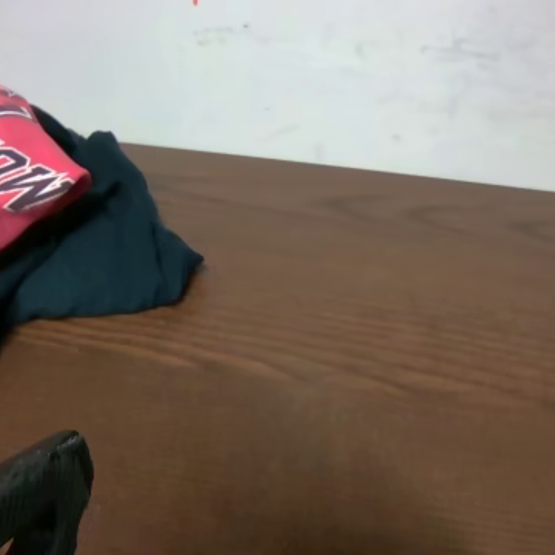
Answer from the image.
Q: Please say whether the cloth at (97, 261) lies to the right of the robot's hand. Yes or no?
A: No.
Q: Tell me the distance from the camera to the cloth at (97, 261). In cm, please.
A: Around 35.3 cm.
